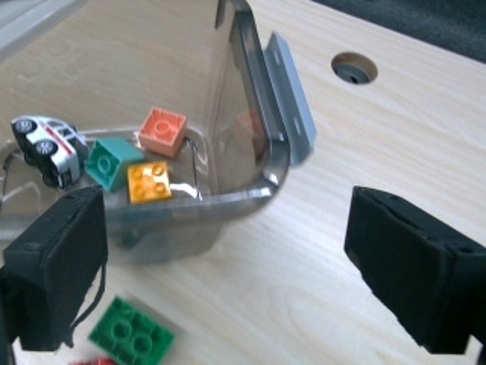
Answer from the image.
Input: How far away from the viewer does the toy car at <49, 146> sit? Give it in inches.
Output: Estimated at 9.8 in.
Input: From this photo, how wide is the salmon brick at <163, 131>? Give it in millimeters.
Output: Something like 36 mm.
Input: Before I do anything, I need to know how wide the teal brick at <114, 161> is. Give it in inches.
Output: roughly 1.4 in
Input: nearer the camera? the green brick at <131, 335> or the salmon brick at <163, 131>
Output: That would be the green brick.
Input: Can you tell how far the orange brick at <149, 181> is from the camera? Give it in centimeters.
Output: About 25.9 cm from the camera.
